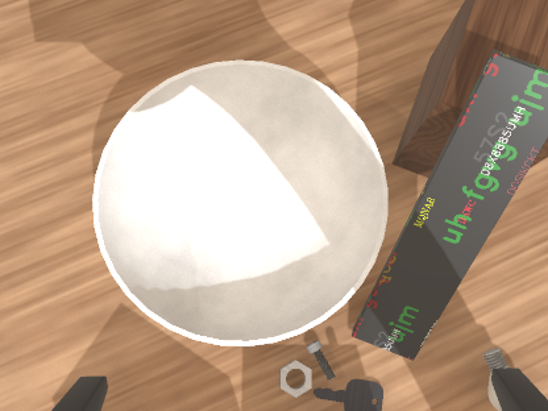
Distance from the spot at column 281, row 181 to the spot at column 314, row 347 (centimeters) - 11.1 cm
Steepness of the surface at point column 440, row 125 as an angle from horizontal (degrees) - 90°
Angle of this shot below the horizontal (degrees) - 77°
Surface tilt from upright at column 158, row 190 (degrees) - 56°
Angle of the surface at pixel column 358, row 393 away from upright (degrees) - 90°
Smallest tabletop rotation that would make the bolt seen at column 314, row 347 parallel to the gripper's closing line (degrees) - 62°
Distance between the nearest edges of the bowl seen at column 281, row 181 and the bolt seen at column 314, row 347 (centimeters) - 2.6 cm
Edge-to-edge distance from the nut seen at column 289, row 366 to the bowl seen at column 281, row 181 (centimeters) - 3.0 cm
